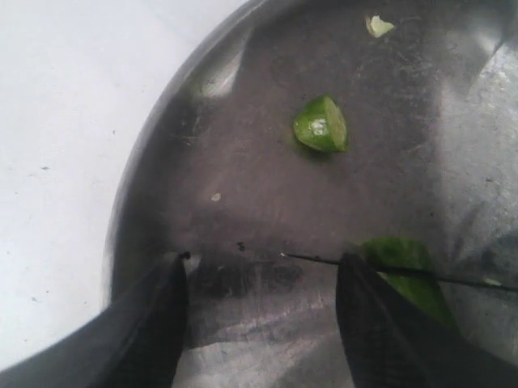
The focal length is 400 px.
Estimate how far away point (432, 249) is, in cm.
16.7
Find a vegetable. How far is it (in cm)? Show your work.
Pixel: (319, 125)
Endpoints: (317, 97), (321, 151)
Apparent span = sqrt((321 - 317)^2 + (151 - 97)^2) = 54 px
Real span: about 2.1 cm
Depth = focal length * real span / apparent span = 400 * 2.1 / 54 = 15.6 cm
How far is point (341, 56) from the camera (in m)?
0.17
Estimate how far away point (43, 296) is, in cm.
14.5
